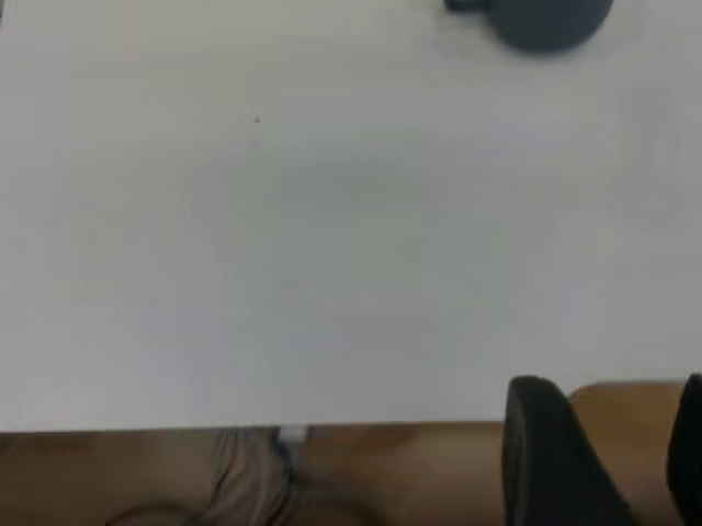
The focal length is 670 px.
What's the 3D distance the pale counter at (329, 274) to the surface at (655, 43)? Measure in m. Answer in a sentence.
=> The pale counter at (329, 274) and the surface at (655, 43) sit about 0.315 m from each other.
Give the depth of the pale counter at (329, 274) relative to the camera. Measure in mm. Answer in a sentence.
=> The camera is separated from the pale counter at (329, 274) by 489 mm.
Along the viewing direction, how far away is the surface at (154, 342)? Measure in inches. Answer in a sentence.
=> Seen from the camera, the surface at (154, 342) lies at a depth of 19.0 in.
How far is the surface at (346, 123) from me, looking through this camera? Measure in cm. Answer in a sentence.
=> The distance from the camera to the surface at (346, 123) is 52.4 cm.
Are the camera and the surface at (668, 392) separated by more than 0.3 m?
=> Yes
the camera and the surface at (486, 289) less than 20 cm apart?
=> No
